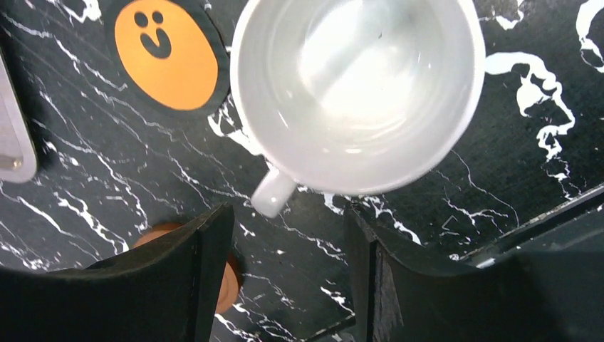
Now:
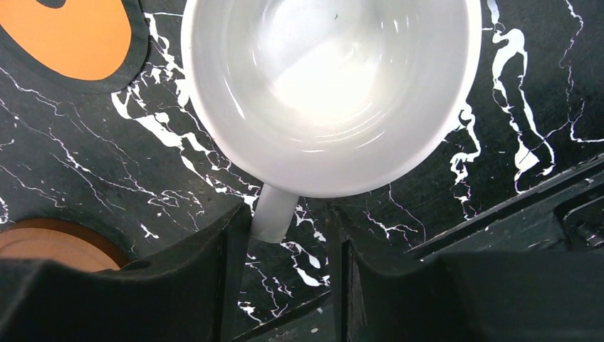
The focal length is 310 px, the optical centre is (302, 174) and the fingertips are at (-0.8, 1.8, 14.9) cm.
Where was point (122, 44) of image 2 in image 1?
[212, 77]
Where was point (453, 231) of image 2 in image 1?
[556, 213]
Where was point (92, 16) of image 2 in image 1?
[189, 59]
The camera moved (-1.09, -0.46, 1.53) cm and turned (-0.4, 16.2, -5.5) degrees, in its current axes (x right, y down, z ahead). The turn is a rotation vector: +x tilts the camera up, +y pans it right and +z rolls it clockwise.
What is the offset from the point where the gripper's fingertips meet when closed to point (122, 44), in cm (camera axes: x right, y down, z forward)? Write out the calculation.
Same point in image 1: (212, 77)
Lens distortion: small
With the camera's turn undone = (212, 77) rotated by (0.4, -16.2, 5.5) degrees = (117, 48)
Parallax in x = 117 - 122 = -5 px, too small to triangulate
Depth by eye: about 16.6 cm
Right of the camera: about -9.8 cm
Down from the camera: about -7.0 cm
Offset = (right, down, depth) - fingertips = (-9.8, -7.0, 16.6) - (-0.8, 1.8, 14.9) = (-9.0, -8.8, 1.7) cm
Between the fingers? no
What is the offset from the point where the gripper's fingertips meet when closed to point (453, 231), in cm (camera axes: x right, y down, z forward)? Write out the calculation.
Same point in image 1: (556, 213)
Lens distortion: small, but the parallax is too slight for a reliable depth
Depth by eye: about 23.2 cm
Right of the camera = (x - centre x) * depth / focal length = (453 - 302) * 23.2 / 310 = 11.3 cm
Down from the camera = (y - centre y) * depth / focal length = (231 - 174) * 23.2 / 310 = 4.3 cm
Offset = (right, down, depth) - fingertips = (11.3, 4.3, 23.2) - (-0.8, 1.8, 14.9) = (12.1, 2.5, 8.3) cm
Between the fingers? no
